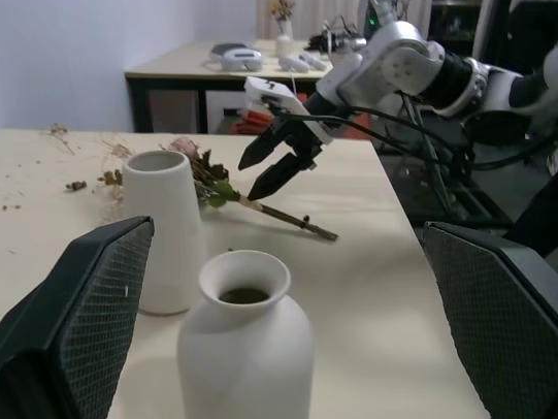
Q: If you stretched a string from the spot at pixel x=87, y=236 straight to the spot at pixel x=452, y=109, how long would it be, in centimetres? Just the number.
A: 42.5
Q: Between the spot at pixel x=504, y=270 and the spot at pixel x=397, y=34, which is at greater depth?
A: spot at pixel x=397, y=34
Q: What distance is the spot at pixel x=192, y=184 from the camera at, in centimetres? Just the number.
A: 34.2
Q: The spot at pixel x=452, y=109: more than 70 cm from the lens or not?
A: No
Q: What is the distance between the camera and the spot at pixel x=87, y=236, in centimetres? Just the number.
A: 8.0
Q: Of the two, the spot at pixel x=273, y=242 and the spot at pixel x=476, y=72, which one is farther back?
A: spot at pixel x=273, y=242
